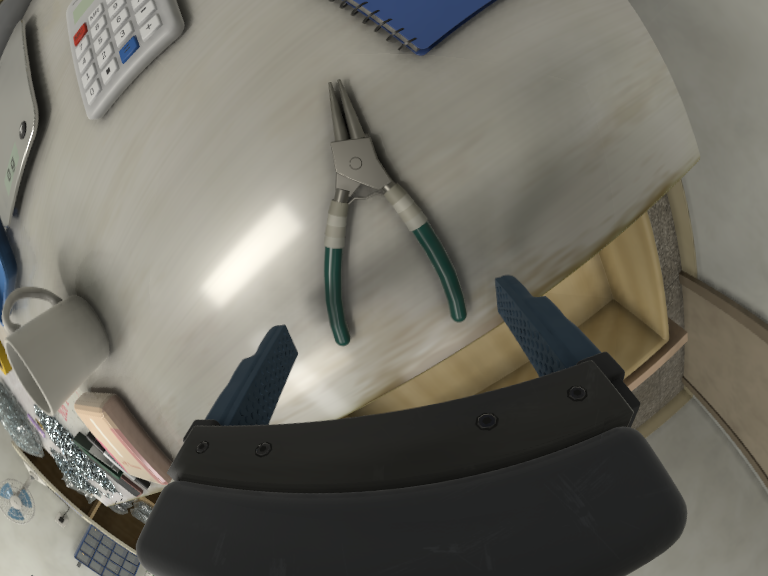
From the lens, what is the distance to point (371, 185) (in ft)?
0.465

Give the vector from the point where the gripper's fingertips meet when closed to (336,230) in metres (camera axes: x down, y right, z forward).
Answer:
(-0.045, -0.028, -0.002)

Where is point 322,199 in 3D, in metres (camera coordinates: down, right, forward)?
(-0.048, -0.033, 0.153)

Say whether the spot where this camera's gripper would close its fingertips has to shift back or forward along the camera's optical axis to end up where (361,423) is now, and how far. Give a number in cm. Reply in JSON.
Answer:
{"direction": "back", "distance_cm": 9.0}

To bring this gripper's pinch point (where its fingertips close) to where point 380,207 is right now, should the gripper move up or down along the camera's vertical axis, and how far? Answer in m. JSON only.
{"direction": "up", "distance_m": 0.059}

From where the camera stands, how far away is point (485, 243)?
161 mm

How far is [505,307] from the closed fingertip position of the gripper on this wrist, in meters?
0.058

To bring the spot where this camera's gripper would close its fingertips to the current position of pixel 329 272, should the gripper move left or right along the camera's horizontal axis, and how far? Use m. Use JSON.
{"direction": "left", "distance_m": 0.033}

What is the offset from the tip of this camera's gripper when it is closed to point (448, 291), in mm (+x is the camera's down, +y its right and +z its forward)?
(-14, 32, 11)

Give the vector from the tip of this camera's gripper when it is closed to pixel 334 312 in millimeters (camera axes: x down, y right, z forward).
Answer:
(-2, -32, 17)

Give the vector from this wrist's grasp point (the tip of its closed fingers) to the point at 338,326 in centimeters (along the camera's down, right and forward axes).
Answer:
(0.7, -3.0, 2.1)

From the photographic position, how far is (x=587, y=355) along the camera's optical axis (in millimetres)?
75

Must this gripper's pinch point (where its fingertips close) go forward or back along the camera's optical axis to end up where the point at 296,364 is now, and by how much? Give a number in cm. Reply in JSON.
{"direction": "forward", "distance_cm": 4.5}

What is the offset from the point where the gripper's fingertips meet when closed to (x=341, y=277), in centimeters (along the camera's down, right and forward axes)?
(-2.2, -2.7, 1.3)

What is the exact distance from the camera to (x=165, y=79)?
11.9 cm

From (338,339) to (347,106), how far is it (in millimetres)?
130

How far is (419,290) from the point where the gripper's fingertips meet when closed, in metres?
0.031

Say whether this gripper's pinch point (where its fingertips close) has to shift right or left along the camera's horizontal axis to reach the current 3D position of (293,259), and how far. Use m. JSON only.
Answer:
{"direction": "left", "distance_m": 0.056}
